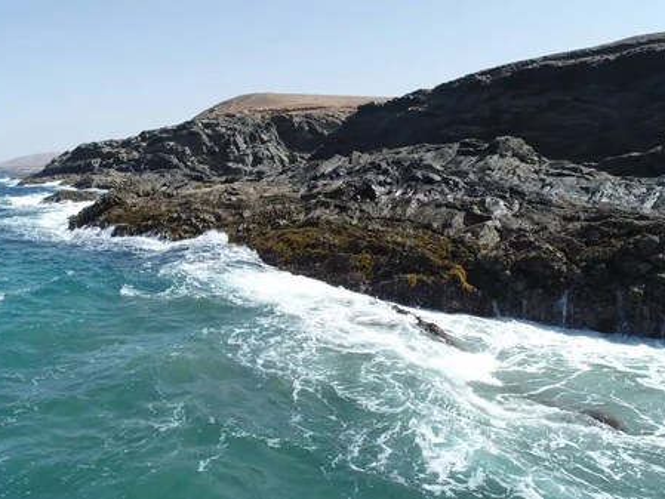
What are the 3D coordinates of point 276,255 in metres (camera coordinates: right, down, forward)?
(-2.60, 0.27, 26.51)

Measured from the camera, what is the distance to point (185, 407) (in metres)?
13.3

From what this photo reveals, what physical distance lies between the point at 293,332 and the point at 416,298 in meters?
5.58

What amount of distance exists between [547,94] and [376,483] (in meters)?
45.8

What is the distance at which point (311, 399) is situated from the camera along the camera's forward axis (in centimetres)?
1380

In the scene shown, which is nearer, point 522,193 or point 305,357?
point 305,357

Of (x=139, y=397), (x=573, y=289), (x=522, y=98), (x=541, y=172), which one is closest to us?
(x=139, y=397)

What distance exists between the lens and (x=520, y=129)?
4782 centimetres

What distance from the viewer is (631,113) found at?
4284 centimetres

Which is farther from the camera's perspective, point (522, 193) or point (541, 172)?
point (541, 172)

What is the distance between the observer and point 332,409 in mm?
13324

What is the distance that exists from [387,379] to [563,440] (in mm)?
4315

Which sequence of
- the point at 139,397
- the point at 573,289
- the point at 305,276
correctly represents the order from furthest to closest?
1. the point at 305,276
2. the point at 573,289
3. the point at 139,397

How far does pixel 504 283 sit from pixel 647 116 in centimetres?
2857

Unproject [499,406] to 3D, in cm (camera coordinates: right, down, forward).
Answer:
(390, 366, 1366)

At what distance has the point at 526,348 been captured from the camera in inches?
687

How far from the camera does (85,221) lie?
39.2m

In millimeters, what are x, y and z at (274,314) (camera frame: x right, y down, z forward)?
(-2003, 2251, 19901)

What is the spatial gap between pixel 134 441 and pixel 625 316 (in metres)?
15.5

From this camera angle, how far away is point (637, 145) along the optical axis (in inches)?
1589

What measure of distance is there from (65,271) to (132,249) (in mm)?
5177

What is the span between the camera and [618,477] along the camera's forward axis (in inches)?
438

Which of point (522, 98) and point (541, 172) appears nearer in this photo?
point (541, 172)
